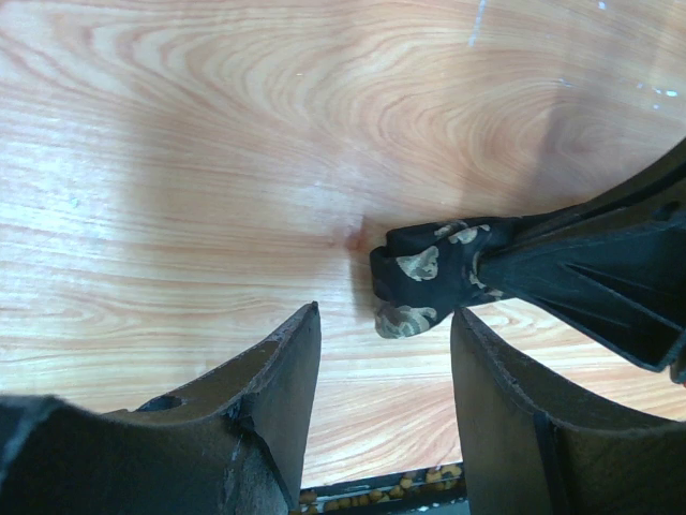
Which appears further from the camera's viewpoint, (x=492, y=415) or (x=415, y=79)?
(x=415, y=79)

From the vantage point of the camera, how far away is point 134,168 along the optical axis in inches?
6.19

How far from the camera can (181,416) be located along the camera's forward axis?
0.222 ft

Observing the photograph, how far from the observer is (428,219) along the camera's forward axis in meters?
0.200

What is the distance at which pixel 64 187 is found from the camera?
0.152m

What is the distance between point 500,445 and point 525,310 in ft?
0.547

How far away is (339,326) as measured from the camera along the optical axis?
197 mm

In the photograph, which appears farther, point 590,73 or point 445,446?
point 445,446

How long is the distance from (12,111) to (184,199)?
52mm

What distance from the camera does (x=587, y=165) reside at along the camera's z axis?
8.84 inches

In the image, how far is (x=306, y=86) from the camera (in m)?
0.169

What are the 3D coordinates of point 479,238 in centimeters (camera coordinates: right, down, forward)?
(5.6, -0.8, 18.5)

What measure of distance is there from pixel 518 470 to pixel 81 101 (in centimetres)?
15.4

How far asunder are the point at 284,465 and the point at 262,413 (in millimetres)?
24

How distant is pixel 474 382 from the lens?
104mm

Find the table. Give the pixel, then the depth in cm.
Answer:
(195, 205), 16.6 cm

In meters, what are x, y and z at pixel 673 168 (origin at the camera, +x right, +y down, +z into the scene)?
(0.115, -0.031, 0.149)

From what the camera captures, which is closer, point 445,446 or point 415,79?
point 415,79
